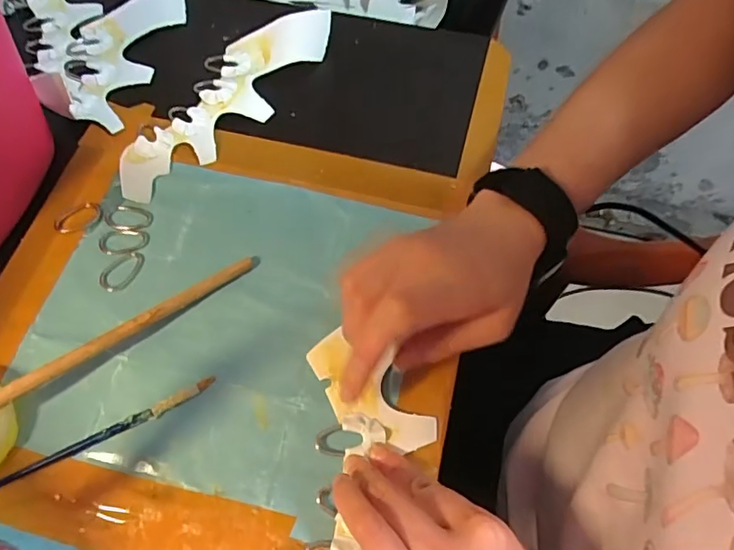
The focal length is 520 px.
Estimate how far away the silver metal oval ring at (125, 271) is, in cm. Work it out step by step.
Opposite edges: (141, 252), (104, 290)
Real size: about 3.7 cm
Size in pixels = sqrt((141 - 104)^2 + (290 - 252)^2) = 53 px
Depth = focal length * real size / size in pixels = 520 * 3.7 / 53 = 36.3 cm
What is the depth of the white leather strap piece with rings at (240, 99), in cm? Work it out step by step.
Opposite edges: (321, 9), (130, 200)
Real size: about 22.1 cm
Size in pixels = sqrt((321 - 130)^2 + (200 - 9)^2) = 270 px
Depth = focal length * real size / size in pixels = 520 * 22.1 / 270 = 42.6 cm
